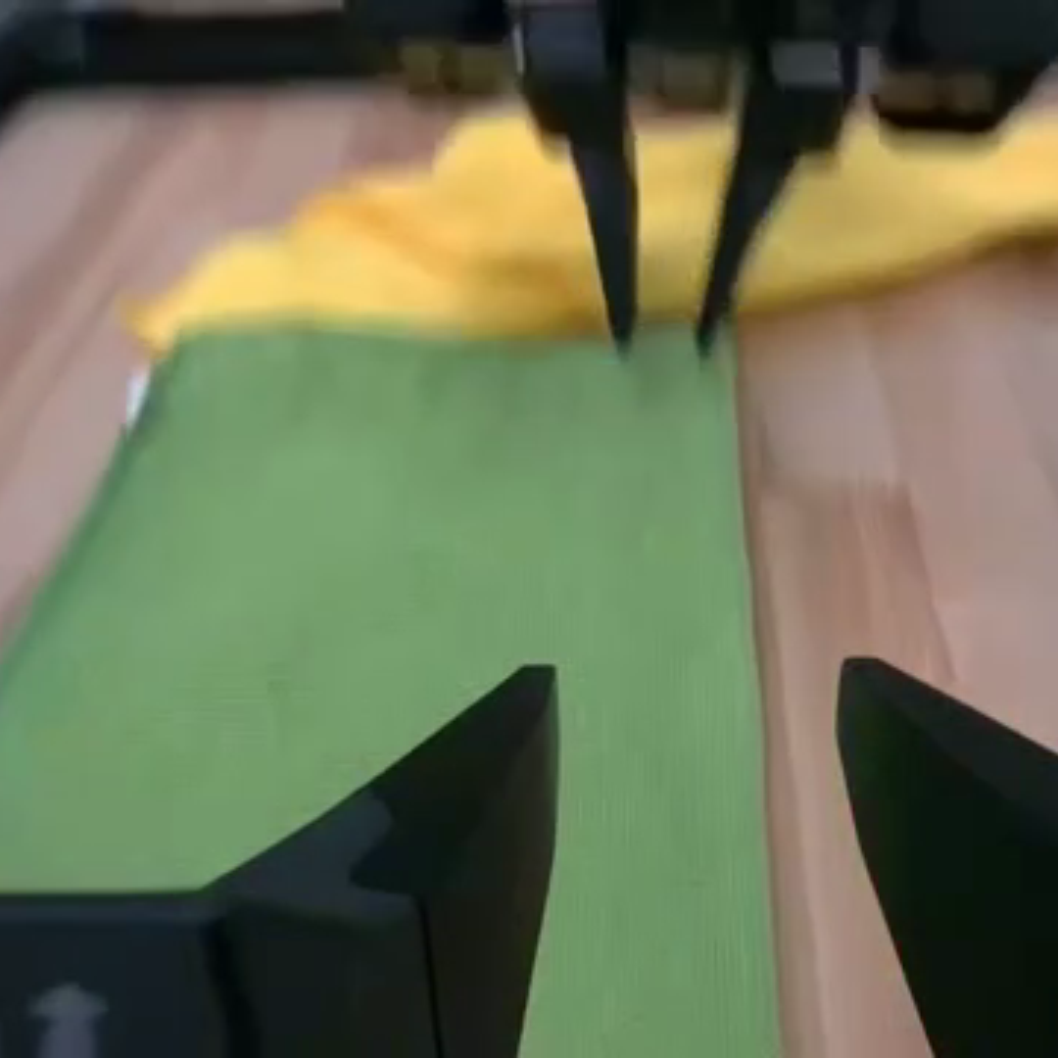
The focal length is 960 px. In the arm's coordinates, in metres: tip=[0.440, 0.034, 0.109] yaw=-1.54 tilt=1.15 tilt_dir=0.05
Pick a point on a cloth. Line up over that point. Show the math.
Cloth: at (404, 515)
Spot straight below the gripper: (682, 1036)
Gap right in the image ≈ -0.075 m
Gap up in the image ≈ 0.142 m
Image right, in the arm's axes = (cos(yaw), sin(yaw)) = (cos(-1.54), sin(-1.54)) = (0.031, -1.000)
Image up, in the arm's axes = (-sin(yaw), cos(yaw)) = (1.000, 0.031)
Move = gap right · image right + gap up · image up = -0.075 · (0.031, -1.000) + 0.142 · (1.000, 0.031) = (0.140, 0.079) m
Goal = tip + move = (0.440, 0.034) + (0.140, 0.079) = (0.580, 0.113) m
Distance to move = √(0.140² + 0.079²) = 0.161 m
Lined up before moving (within 0.02 m)? 0.161 ≥ 0.02, so no
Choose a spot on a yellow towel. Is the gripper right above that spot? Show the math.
Yellow towel: at (442, 248)
Spot straight below the gripper: (682, 1036)
Gap right in the image ≈ -0.077 m
Gap up in the image ≈ 0.273 m
Image right, in the arm's axes = (cos(yaw), sin(yaw)) = (cos(-1.54), sin(-1.54)) = (0.031, -1.000)
Image up, in the arm's axes = (-sin(yaw), cos(yaw)) = (1.000, 0.031)
Move = gap right · image right + gap up · image up = -0.077 · (0.031, -1.000) + 0.273 · (1.000, 0.031) = (0.271, 0.085) m
Goal = tip + move = (0.440, 0.034) + (0.271, 0.085) = (0.711, 0.119) m
Distance to move = √(0.271² + 0.085²) = 0.284 m
Lined up (within 0.02 m)? 0.284 ≥ 0.02, so no
